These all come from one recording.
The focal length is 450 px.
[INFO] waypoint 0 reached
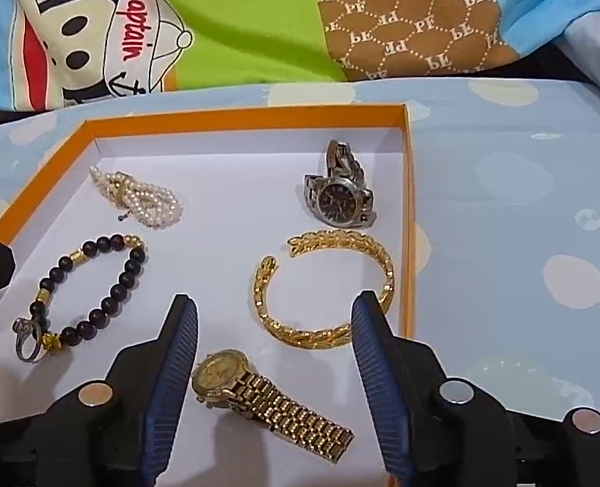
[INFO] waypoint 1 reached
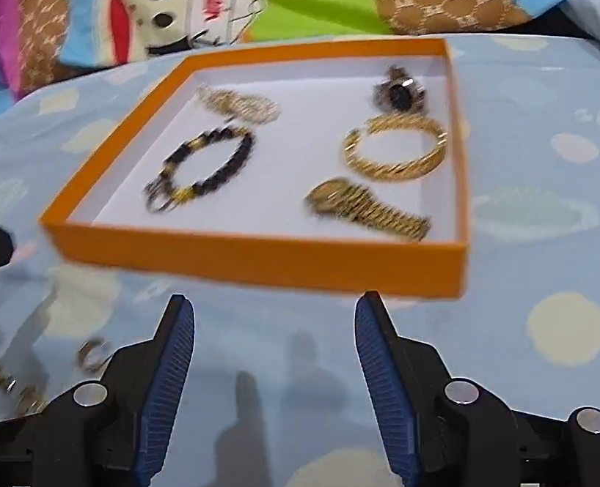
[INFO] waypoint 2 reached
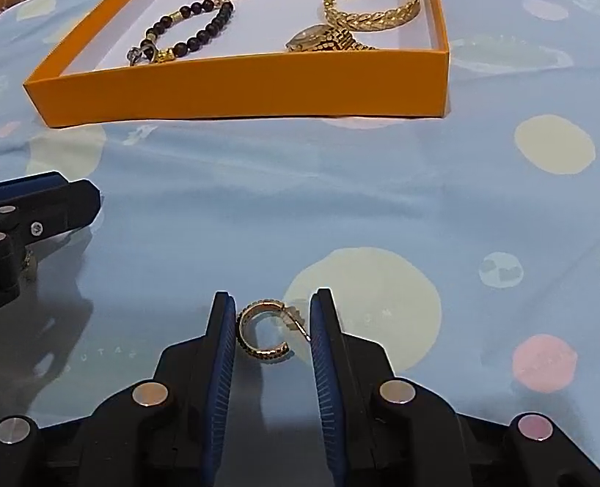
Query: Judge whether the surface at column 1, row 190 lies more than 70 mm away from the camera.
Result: Yes
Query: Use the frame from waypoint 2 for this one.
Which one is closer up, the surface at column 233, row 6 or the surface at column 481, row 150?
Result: The surface at column 481, row 150
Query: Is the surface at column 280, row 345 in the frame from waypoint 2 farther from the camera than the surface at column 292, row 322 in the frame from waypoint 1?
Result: No
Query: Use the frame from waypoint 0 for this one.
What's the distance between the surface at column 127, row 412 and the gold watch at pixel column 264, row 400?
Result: 80 mm
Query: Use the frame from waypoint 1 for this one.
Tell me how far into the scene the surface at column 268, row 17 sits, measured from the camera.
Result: 450 mm
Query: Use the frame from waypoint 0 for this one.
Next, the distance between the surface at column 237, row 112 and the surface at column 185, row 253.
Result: 88 mm
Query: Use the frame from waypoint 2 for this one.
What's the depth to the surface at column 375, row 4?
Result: 244 mm
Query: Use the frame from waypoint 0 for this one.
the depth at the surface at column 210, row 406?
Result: 160 mm
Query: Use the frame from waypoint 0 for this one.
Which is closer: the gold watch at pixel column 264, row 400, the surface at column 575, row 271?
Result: The gold watch at pixel column 264, row 400
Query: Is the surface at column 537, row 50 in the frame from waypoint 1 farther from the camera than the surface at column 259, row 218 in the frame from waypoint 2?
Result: Yes
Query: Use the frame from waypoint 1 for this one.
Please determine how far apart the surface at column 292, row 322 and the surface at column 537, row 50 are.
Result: 313 mm
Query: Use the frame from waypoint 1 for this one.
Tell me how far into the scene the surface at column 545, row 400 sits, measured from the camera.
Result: 138 mm
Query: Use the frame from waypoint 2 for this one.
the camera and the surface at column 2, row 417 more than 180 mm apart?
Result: No
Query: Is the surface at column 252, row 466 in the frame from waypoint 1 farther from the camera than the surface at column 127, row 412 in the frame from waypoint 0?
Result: Yes
